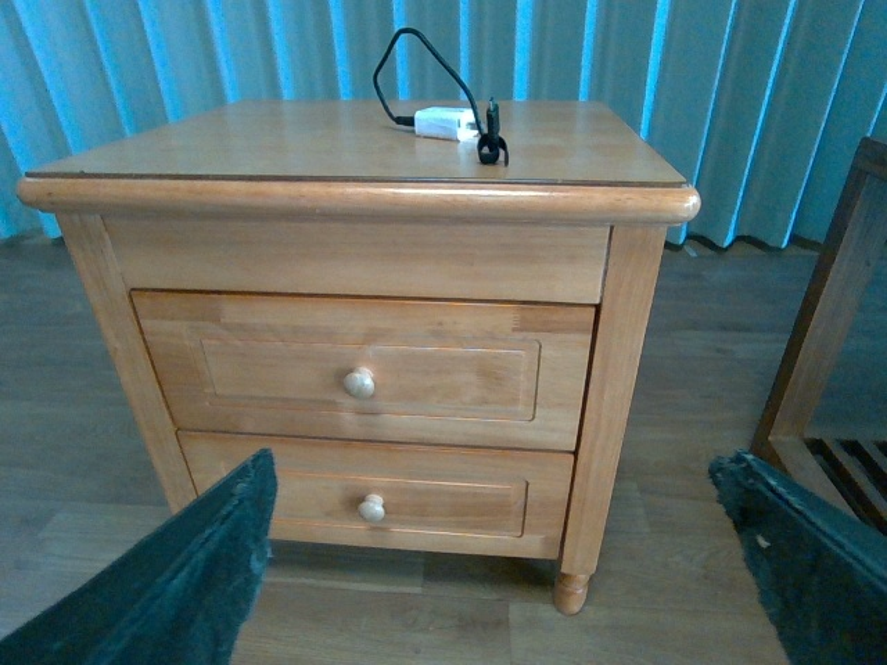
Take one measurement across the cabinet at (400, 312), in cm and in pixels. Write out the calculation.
Physical span ≈ 45.6 cm
Edges: (60, 224), (637, 373)
Span in pixels = √((637 − 60)² + (373 − 224)²) = 596 px
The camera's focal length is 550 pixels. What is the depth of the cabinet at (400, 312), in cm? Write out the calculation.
Depth = focal length × physical span / span in pixels = 550 × 45.6 / 596 = 42.1 cm
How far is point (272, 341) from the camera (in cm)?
45.3
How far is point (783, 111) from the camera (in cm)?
141.9
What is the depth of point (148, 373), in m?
0.482
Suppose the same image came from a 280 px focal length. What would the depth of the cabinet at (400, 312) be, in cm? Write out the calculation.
Depth = focal length × physical span / span in pixels = 280 × 45.6 / 596 = 21.4 cm
